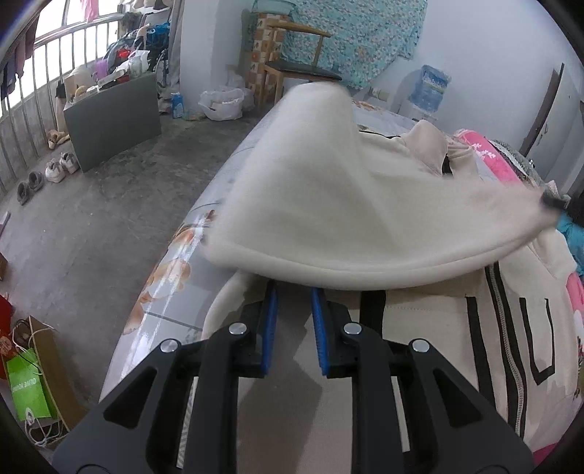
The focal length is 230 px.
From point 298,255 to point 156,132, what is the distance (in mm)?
1399

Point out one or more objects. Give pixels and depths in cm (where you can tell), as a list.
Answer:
- green bag [29, 387]
- big cream jacket [438, 328]: 12.6 cm
- bed [172, 292]: 11.9 cm
- pink blanket [489, 153]
- bare grey floor [110, 219]: 68.1 cm

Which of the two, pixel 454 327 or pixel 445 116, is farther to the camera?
pixel 445 116

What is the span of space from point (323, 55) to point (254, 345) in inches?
78.90

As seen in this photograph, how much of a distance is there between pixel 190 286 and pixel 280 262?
0.194 feet

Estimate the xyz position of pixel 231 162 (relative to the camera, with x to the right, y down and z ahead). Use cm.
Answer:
(-6.5, -7.4, 22.3)

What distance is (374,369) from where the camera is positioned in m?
0.06

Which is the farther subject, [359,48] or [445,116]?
[445,116]

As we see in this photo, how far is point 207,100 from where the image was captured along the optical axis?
1200 millimetres

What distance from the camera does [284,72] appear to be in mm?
977

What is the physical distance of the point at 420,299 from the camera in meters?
0.14

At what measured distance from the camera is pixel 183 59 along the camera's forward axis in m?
1.07

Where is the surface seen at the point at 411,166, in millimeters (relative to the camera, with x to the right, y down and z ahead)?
(163, -91, 269)

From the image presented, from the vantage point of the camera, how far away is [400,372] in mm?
62

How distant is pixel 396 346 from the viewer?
70 mm

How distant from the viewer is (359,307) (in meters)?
0.13

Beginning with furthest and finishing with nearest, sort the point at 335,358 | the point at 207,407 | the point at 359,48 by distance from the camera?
the point at 359,48, the point at 335,358, the point at 207,407

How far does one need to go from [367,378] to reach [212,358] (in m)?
0.05
